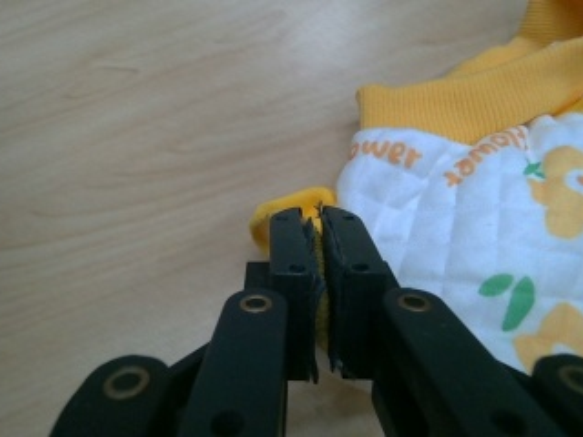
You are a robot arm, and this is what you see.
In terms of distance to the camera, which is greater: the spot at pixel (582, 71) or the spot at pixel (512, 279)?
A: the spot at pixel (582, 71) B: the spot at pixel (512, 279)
A: the spot at pixel (582, 71)
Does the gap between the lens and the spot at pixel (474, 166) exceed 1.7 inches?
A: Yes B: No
A: Yes
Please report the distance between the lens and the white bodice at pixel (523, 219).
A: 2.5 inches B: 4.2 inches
B: 4.2 inches
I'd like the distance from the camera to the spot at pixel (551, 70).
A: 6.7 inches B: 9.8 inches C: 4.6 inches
C: 4.6 inches
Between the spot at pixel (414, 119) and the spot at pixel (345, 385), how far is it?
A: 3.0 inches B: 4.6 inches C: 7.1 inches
A: 3.0 inches
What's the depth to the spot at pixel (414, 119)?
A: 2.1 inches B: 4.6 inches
B: 4.6 inches
